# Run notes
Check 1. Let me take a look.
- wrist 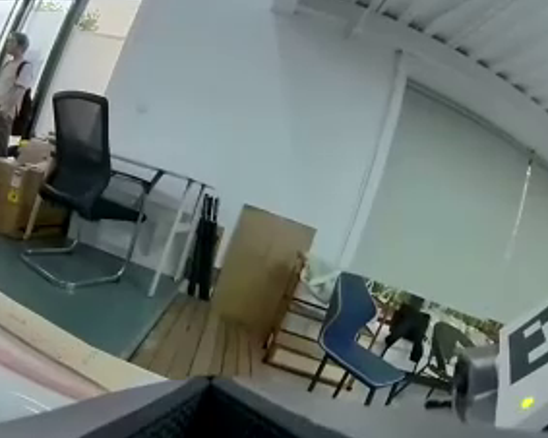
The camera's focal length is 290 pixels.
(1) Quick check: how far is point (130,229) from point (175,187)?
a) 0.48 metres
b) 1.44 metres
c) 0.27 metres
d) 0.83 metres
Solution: a
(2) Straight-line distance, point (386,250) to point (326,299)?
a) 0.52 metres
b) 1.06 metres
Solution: b
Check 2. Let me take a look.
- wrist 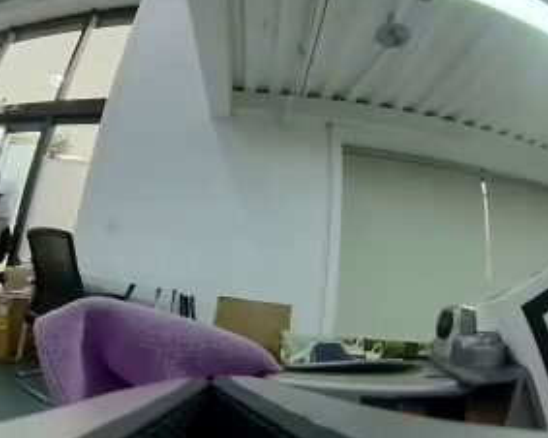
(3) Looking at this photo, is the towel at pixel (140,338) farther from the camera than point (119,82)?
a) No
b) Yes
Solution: a
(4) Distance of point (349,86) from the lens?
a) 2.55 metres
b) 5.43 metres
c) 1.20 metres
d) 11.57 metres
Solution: a
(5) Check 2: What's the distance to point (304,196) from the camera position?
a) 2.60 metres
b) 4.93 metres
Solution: a
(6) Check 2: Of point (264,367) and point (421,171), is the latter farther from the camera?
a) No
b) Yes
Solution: b
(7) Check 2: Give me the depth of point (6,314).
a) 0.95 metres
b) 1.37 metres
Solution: b
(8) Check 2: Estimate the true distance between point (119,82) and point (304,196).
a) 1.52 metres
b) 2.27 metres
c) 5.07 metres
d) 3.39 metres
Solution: b
